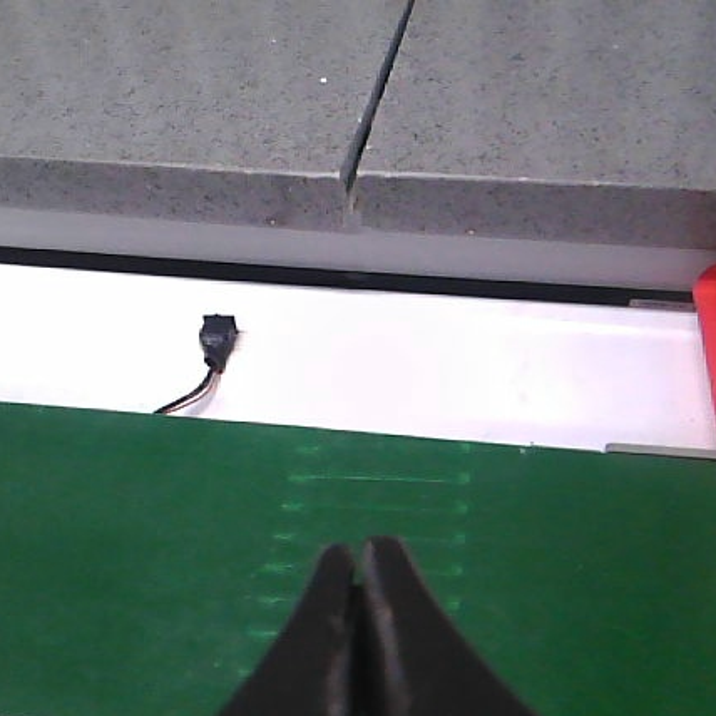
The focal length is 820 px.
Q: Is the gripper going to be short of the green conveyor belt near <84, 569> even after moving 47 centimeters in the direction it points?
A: Nope
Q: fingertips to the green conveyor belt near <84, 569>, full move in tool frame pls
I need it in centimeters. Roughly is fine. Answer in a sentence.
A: In the end effector's own frame, reaching the green conveyor belt near <84, 569> takes a move of 11 centimeters to the left, 12 centimeters down and 19 centimeters forward.
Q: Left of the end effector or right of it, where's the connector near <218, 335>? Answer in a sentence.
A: To center on the connector near <218, 335>, the arm must translate left.
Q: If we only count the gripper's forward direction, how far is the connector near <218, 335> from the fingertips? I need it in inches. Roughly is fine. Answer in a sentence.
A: The approach depth from the fingertips to the connector near <218, 335> is about 15 inches.
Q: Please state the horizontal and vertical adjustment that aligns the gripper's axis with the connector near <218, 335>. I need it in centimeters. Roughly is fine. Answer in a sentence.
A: To center the connector near <218, 335> on the tool axis, the gripper moves 9 centimeters to the left and 8 centimeters down.
